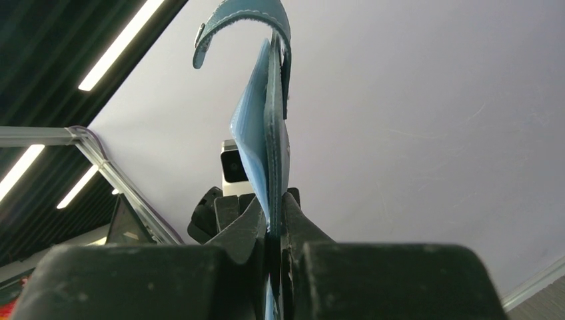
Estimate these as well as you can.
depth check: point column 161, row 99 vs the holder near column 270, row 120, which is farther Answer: point column 161, row 99
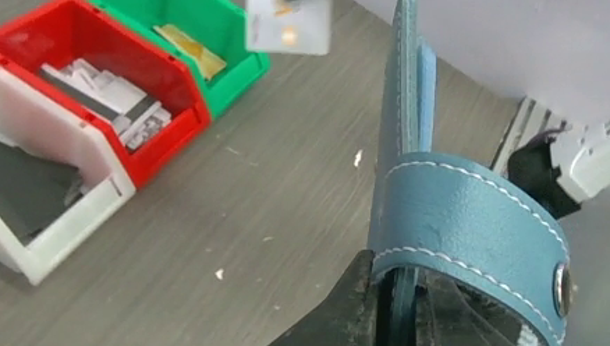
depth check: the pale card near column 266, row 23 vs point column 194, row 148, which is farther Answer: point column 194, row 148
